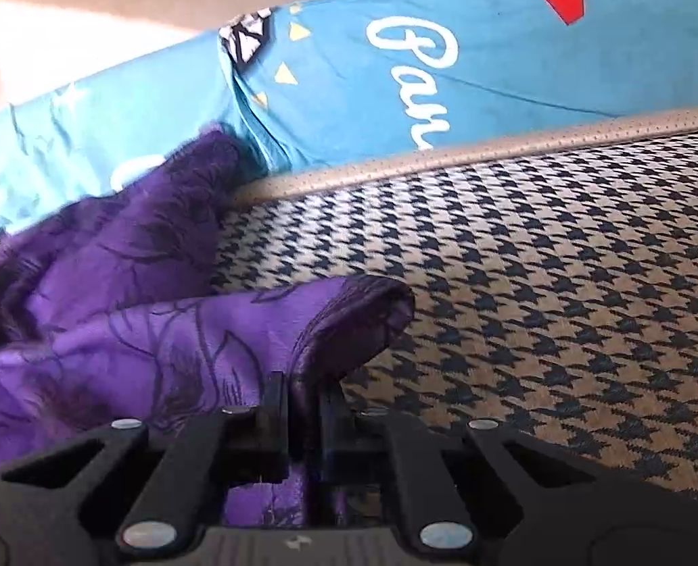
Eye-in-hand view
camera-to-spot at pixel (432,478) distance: 71 millimetres
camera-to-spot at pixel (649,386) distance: 218 millimetres
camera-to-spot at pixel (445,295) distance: 313 millimetres
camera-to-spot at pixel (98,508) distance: 60 millimetres
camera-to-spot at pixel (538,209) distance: 378 millimetres
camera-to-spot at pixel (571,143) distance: 448 millimetres
